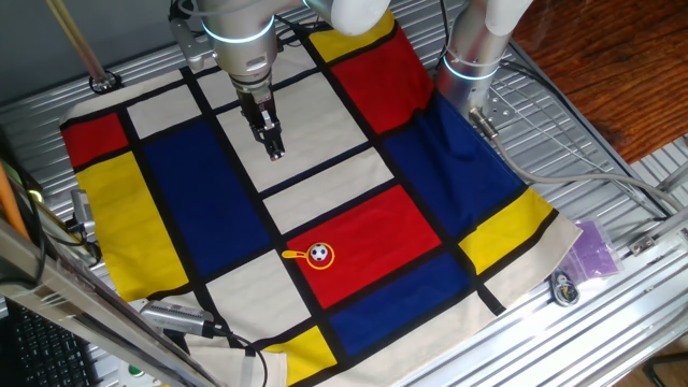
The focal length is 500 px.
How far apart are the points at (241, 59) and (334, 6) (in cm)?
17.0
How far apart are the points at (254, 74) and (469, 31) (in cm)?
47.5
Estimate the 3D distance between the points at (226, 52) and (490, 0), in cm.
48.8
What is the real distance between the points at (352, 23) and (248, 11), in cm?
13.5
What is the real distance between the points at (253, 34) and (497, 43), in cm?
54.1
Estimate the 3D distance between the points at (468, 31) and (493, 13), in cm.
8.6
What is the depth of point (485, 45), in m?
0.994
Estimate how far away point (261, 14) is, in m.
0.665
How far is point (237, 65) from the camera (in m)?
0.722
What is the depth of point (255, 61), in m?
0.724
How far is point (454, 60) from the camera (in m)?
1.067
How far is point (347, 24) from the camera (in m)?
0.632
